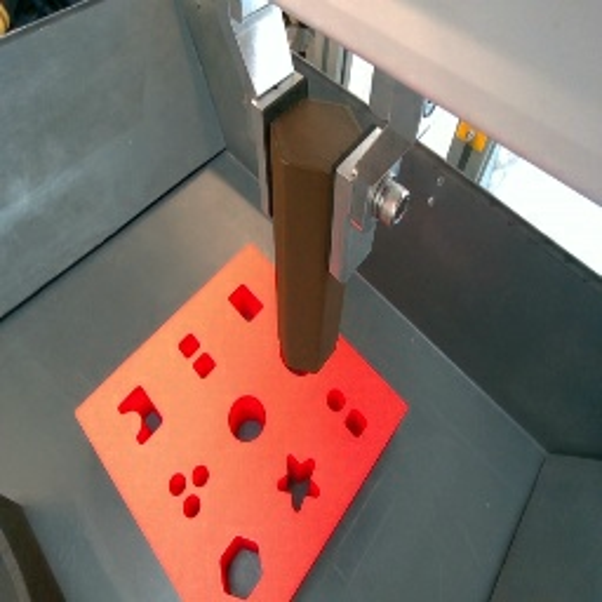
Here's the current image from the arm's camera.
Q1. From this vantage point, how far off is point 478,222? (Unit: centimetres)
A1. 33.3 centimetres

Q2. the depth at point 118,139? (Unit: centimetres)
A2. 49.8 centimetres

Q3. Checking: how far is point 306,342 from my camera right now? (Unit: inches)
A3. 6.9 inches

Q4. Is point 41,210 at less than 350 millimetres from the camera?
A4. no

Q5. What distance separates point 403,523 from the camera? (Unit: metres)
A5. 0.360 metres

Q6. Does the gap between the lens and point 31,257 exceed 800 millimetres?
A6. no

